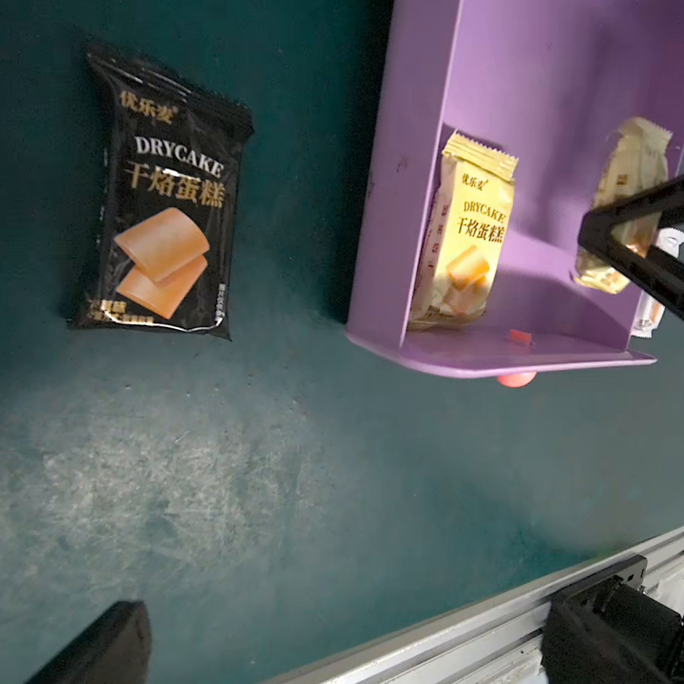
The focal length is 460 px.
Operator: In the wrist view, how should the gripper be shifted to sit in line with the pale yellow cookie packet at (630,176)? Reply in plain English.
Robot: Slide 0.13 m to the right and 0.07 m up.
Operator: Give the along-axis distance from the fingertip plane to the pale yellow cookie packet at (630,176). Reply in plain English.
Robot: About 0.17 m along the axis.
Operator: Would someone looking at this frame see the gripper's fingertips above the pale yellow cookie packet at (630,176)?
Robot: No.
